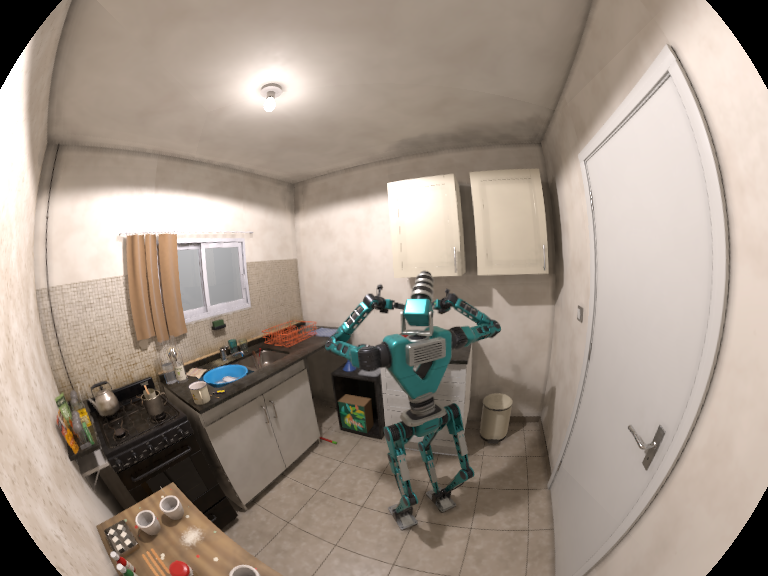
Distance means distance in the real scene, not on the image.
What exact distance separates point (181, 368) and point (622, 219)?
92.50 inches

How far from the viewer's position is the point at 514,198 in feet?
4.994

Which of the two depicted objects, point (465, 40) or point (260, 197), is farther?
point (260, 197)

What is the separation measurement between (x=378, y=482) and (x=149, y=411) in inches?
60.46

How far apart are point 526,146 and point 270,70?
188.9 centimetres

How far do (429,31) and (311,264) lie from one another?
2.280 m

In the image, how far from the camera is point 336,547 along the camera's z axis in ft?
3.078

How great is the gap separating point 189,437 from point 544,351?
2521 mm

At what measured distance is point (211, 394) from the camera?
3.759 feet

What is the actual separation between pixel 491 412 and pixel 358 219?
2.019 m

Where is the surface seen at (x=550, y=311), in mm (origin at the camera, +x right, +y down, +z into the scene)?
(1339, 189, 1795)

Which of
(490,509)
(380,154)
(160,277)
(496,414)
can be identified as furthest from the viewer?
(380,154)

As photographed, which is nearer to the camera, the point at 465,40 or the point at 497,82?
the point at 465,40

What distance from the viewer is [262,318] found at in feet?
7.183

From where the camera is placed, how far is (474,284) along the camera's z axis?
6.613ft

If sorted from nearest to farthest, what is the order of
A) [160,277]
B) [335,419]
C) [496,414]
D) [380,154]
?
[160,277]
[496,414]
[380,154]
[335,419]

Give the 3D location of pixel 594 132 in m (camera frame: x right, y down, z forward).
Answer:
(0.914, -0.676, 0.723)

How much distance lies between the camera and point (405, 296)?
2.255m

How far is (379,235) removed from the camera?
2270 millimetres

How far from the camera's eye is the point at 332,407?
8.538ft

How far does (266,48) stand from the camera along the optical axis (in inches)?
25.26

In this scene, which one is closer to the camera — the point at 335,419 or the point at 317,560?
the point at 317,560

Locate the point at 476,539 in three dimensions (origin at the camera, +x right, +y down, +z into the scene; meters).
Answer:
(0.524, 1.426, 0.915)
